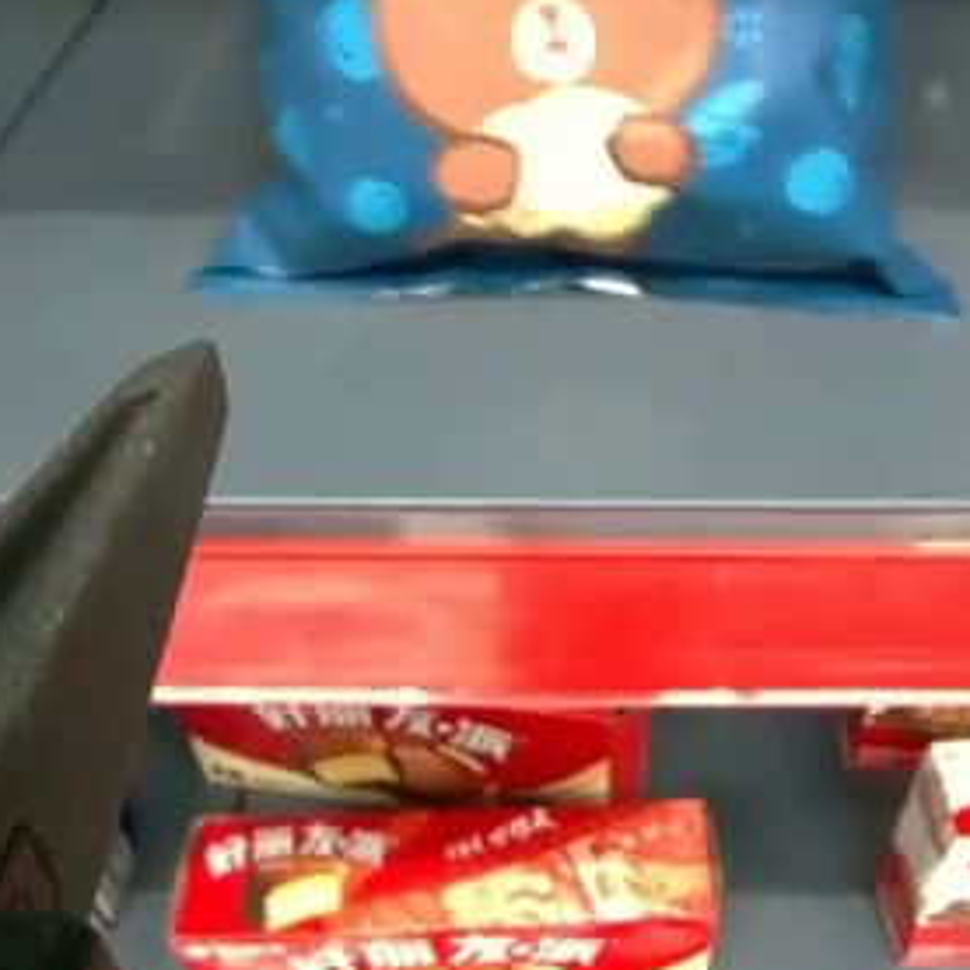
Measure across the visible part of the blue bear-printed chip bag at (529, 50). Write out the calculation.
Actual span ≈ 16.6 cm
Endpoints: (264, 50), (891, 50)
Span in the image = 891 - 264 = 627 px
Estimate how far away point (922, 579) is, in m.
0.265
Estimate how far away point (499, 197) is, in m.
0.290
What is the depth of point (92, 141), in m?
0.381
